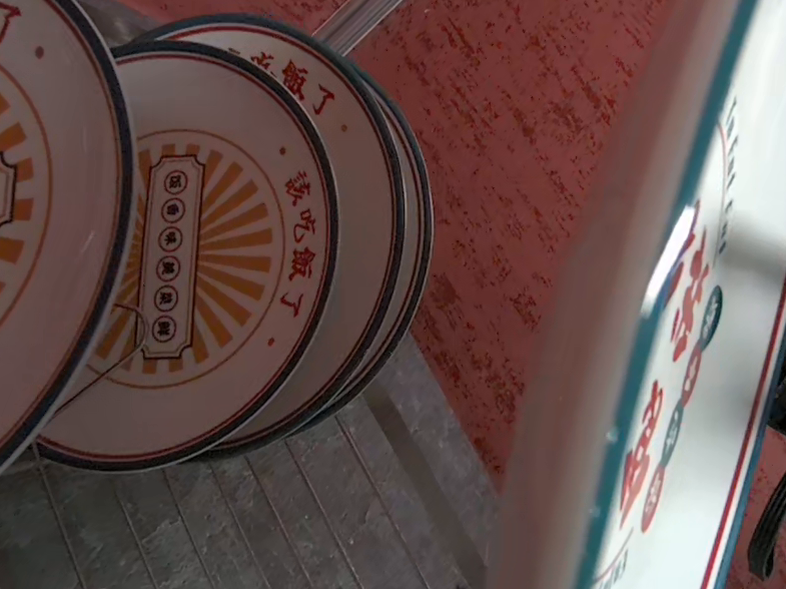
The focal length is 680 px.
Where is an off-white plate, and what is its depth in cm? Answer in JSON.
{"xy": [231, 233], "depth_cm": 30.9}
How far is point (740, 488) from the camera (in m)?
0.213
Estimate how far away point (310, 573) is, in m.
0.410
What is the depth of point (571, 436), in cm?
6.5
